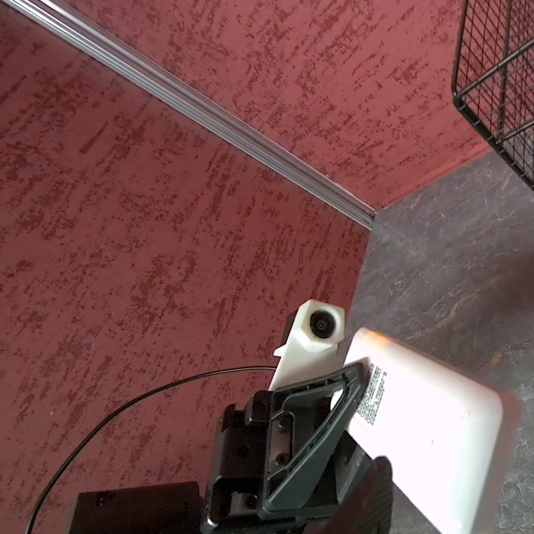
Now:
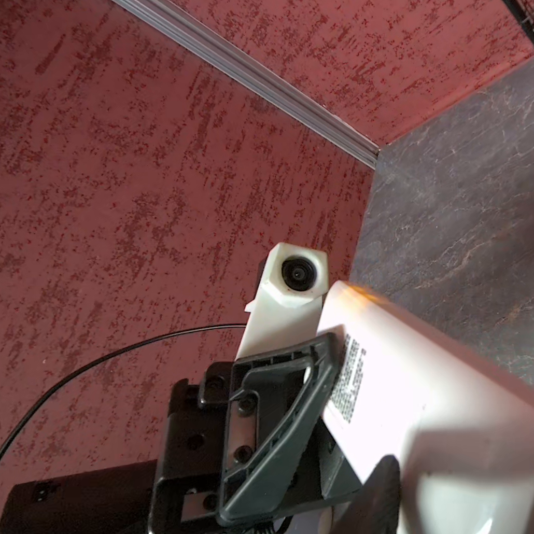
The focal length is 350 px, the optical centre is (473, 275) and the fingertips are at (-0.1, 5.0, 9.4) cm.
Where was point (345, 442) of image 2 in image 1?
[359, 441]
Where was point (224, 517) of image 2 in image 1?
[266, 508]
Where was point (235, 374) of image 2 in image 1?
[274, 399]
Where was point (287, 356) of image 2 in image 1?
[322, 383]
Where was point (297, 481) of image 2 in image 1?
[319, 487]
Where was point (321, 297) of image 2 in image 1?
[339, 343]
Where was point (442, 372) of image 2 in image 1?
[447, 382]
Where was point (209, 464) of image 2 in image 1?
[253, 469]
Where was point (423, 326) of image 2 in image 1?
[431, 357]
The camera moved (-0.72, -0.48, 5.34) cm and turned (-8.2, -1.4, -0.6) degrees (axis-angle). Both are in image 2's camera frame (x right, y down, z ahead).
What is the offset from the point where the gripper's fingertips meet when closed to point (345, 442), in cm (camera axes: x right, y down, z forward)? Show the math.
In image 1: (359, 441)
Lens distortion: small
Corrected for the turn = (359, 441) rotated by (8.2, 1.4, 0.6) degrees = (373, 381)
Disparity in y = 381 - 442 = -61 px
Pixels from centre = 381 - 275 = 106 px
Depth = (focal length * move down - pixels from centre * move ahead) / disparity = (350 * (-0.48) - 106 * 5.34) / (-61) = (-168 - 566.04) / (-61) = -734.04 / (-61) = 12.0 cm
Right of the camera: about -4.4 cm
Down from the camera: about 5.4 cm
Offset = (right, down, depth) - fingertips = (-4.4, 5.4, 12.0) - (-0.1, 5.0, 9.4) = (-4.3, 0.4, 2.6) cm
Between the fingers? no
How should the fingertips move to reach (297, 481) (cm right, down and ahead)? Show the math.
In image 1: (319, 487)
Lens distortion: small
Corrected for the turn = (319, 487) rotated by (8.2, 1.4, 0.6) degrees = (338, 421)
Disparity in y = 421 - 481 = -60 px
Pixels from centre = 421 - 275 = 146 px
Depth = (focal length * move down - pixels from centre * move ahead) / disparity = (350 * (-0.48) - 146 * 5.34) / (-60) = (-168 - 779.64) / (-60) = -947.64 / (-60) = 15.8 cm
Right of the camera: about -8.0 cm
Down from the camera: about 8.8 cm
Offset = (right, down, depth) - fingertips = (-8.0, 8.8, 15.8) - (-0.1, 5.0, 9.4) = (-7.9, 3.8, 6.4) cm
Between the fingers? no
